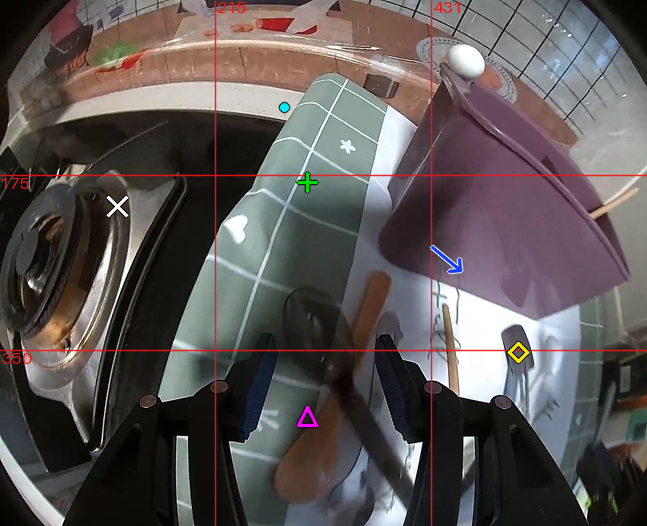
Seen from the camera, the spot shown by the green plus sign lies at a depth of 15.4 cm.
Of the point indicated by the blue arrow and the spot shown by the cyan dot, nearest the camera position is the point indicated by the blue arrow.
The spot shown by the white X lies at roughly 12.7 cm from the camera.
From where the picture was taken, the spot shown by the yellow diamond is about 14.9 cm away.
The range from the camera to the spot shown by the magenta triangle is 11.5 cm.
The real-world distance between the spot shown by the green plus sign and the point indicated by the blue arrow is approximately 11.2 cm.
